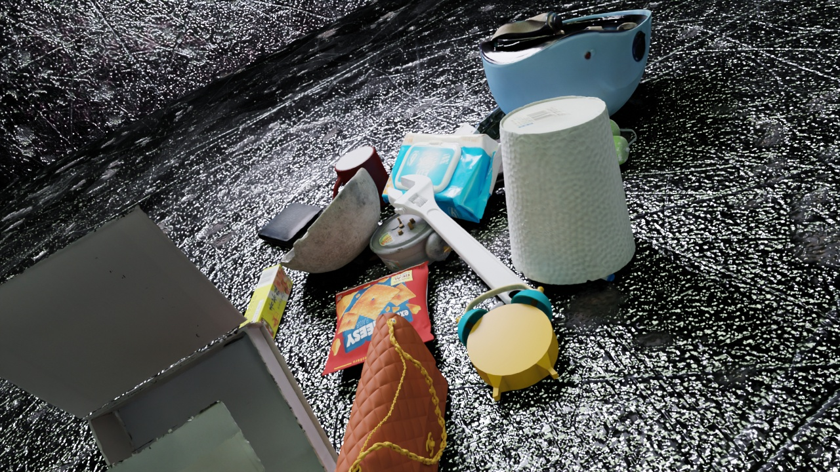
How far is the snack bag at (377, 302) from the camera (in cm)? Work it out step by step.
Endpoints: (322, 373), (434, 337)
Physical span ≈ 13.8 cm
Span in pixels = sqrt((434 - 322)^2 + (373 - 337)^2) = 118 px
Focal length ≈ 600 px
Depth = focal length * physical span / span in pixels = 600 * 13.8 / 118 = 70.2 cm
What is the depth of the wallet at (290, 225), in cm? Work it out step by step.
Endpoints: (258, 235), (322, 209)
Physical span ≈ 11.8 cm
Span in pixels = sqrt((322 - 258)^2 + (235 - 209)^2) = 69 px
Depth = focal length * physical span / span in pixels = 600 * 11.8 / 69 = 102.6 cm
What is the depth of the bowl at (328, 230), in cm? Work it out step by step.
Endpoints: (368, 172), (286, 267)
Physical span ≈ 17.9 cm
Span in pixels = sqrt((368 - 286)^2 + (267 - 172)^2) = 125 px
Depth = focal length * physical span / span in pixels = 600 * 17.9 / 125 = 85.9 cm
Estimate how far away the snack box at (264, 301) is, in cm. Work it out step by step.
Endpoints: (279, 264), (255, 322)
Physical span ≈ 8.5 cm
Span in pixels = sqrt((279 - 255)^2 + (322 - 264)^2) = 63 px
Depth = focal length * physical span / span in pixels = 600 * 8.5 / 63 = 81.0 cm
